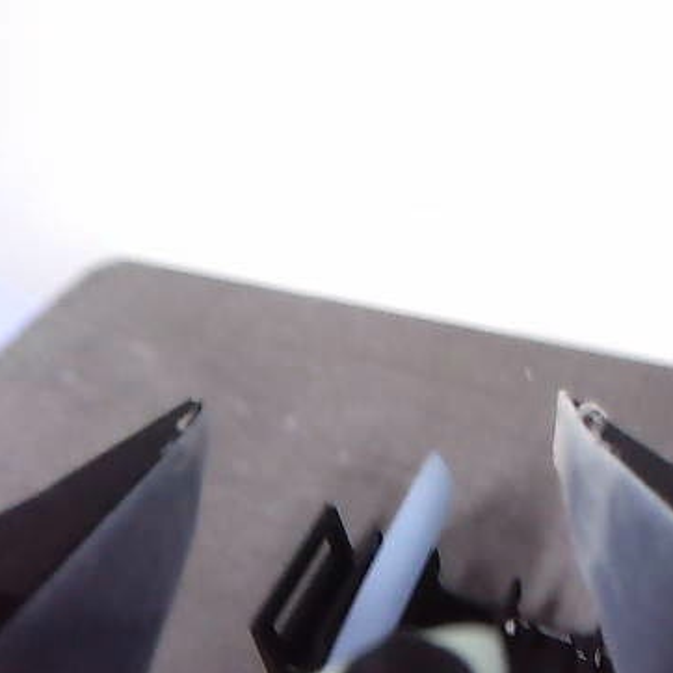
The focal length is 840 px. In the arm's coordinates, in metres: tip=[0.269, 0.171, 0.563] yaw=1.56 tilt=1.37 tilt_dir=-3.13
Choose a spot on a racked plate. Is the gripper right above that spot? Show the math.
Racked plate: at (396, 569)
Where the gripper would land: below the image
Gap right in the image: about -0.034 m
Gap up in the image: about 0.248 m
Image right, in the arm's axes = (cos(yaw), sin(yaw)) = (cos(1.56), sin(1.56)) = (0.011, 1.000)
Image up, in the arm's axes = (-sin(yaw), cos(yaw)) = (-1.000, 0.011)
Move = gap right * image right + gap up * image up = -0.034 * (0.011, 1.000) + 0.248 * (-1.000, 0.011) = (-0.248, -0.031) m
Target = tip + move = (0.269, 0.171) + (-0.248, -0.031) = (0.021, 0.140) m
Distance to move = sqrt((-0.248)^2 + (-0.031)^2) = 0.250 m
Lined up (within 0.02 m)? 0.250 >= 0.02, so no
